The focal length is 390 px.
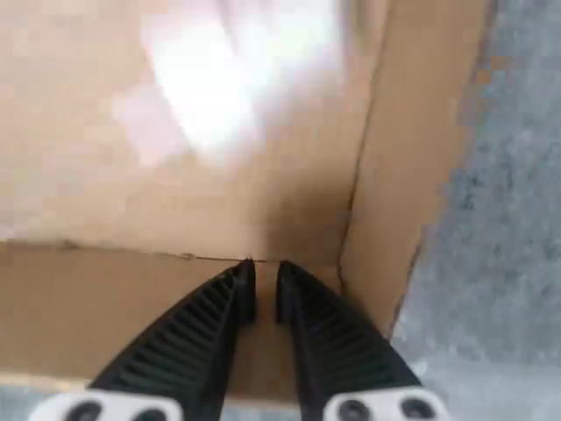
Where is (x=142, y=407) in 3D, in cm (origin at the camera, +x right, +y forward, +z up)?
(-2.7, 7.4, -3.6)

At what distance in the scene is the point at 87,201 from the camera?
0.16 m

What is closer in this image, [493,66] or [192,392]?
[192,392]

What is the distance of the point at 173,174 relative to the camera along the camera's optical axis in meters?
0.15

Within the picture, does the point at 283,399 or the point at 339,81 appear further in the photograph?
the point at 339,81

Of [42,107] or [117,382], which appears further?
[42,107]

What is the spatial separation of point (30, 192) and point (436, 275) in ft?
0.52

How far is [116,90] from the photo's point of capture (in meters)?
0.14

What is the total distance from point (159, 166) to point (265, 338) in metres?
0.08

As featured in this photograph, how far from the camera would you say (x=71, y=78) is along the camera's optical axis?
0.14 meters

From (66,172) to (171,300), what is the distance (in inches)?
2.54

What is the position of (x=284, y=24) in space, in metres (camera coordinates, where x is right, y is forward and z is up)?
(-0.001, 0.133, 0.063)

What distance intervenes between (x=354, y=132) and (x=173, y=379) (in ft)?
0.33

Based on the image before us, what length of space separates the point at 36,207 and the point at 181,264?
61mm

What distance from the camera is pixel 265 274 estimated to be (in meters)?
0.16

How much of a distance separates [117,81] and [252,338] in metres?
0.10

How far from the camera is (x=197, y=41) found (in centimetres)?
13.5

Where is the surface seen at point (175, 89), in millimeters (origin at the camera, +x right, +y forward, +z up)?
(-40, 140, 43)

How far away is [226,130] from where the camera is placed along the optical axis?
145 mm

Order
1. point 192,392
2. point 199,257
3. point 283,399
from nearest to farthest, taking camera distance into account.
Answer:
point 192,392 → point 283,399 → point 199,257

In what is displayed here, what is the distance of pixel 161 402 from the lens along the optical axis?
0.250 ft

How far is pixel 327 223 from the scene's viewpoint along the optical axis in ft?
0.52

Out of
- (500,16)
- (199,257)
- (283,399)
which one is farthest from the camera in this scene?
(199,257)
